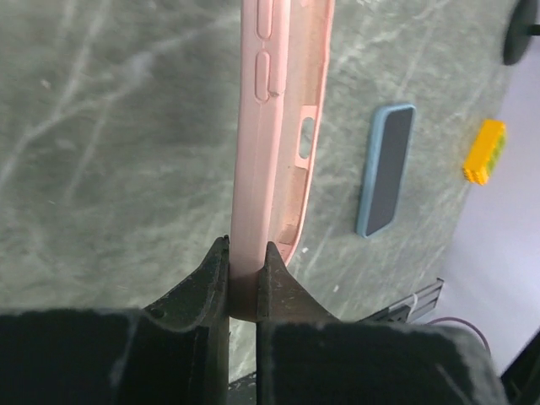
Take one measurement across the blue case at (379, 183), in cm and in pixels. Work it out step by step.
Real size ≈ 15.1 cm
Opposite edges: (369, 236), (396, 105)
Size in pixels = √((396 − 369)² + (236 − 105)²) = 134 px
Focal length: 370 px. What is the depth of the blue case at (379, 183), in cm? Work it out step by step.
Distance from the camera = focal length × real size / size in pixels = 370 × 15.1 / 134 = 41.7 cm
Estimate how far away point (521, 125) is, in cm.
68.3
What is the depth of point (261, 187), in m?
0.10
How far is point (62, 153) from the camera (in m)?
0.18
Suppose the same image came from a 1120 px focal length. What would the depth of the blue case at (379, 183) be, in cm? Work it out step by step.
Distance from the camera = focal length × real size / size in pixels = 1120 × 15.1 / 134 = 126.2 cm
